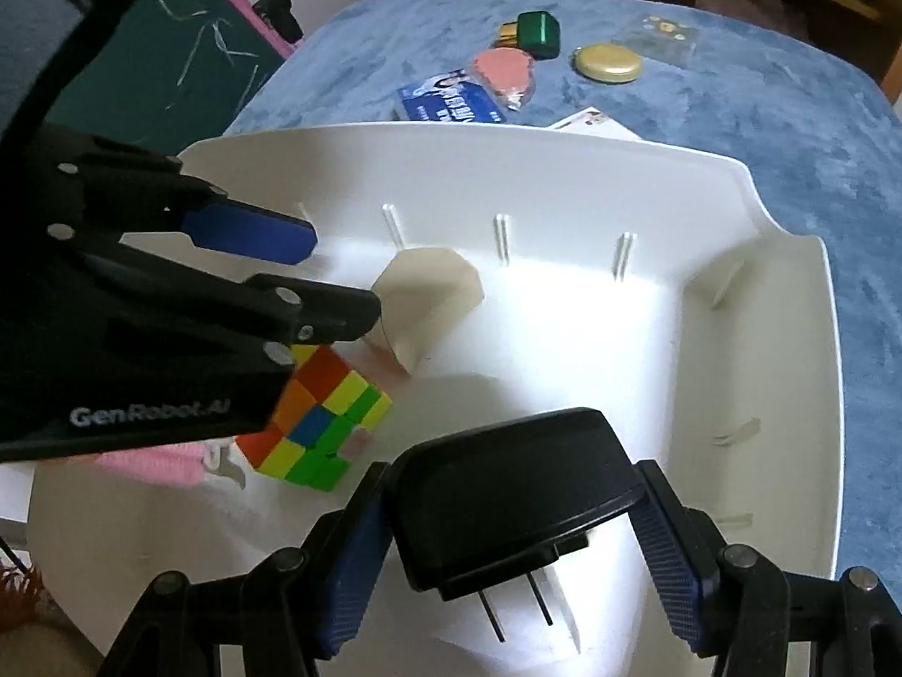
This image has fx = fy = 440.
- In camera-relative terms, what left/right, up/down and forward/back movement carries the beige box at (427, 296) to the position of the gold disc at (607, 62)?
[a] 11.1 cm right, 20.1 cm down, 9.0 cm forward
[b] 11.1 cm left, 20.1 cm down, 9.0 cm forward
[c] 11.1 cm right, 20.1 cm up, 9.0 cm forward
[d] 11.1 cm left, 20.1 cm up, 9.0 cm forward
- c
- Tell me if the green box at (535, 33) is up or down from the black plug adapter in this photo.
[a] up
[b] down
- a
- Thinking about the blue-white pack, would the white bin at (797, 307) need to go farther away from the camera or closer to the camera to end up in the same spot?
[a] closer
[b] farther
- b
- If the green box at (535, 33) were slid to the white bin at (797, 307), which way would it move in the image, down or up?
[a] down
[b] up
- a
